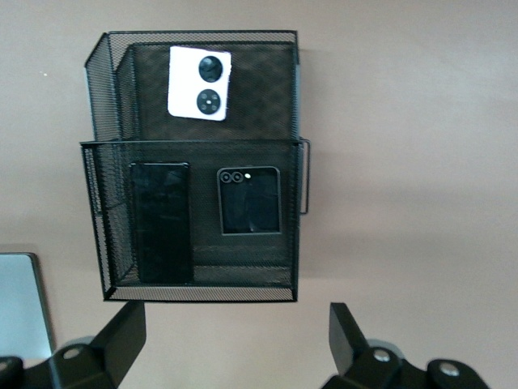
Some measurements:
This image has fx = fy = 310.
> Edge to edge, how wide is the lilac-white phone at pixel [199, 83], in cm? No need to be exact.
around 7 cm
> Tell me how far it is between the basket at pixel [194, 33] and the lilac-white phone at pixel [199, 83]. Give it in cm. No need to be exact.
around 11 cm
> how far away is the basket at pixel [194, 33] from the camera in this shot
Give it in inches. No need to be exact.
around 18 in
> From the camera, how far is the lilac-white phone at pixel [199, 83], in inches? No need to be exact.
around 16 in
